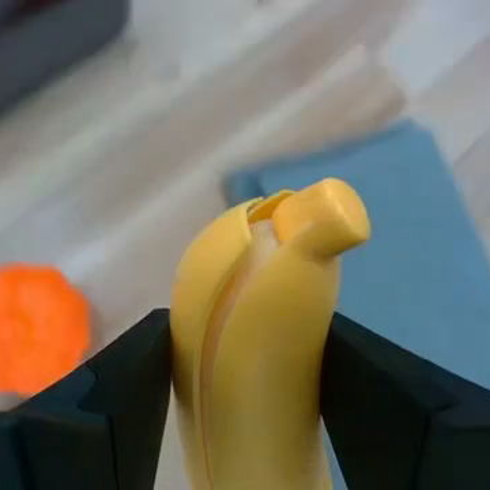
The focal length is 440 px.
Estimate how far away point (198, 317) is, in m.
0.085
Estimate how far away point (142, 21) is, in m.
0.243
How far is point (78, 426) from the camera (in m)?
0.050
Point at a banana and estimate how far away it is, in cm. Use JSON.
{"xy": [256, 283], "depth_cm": 8.0}
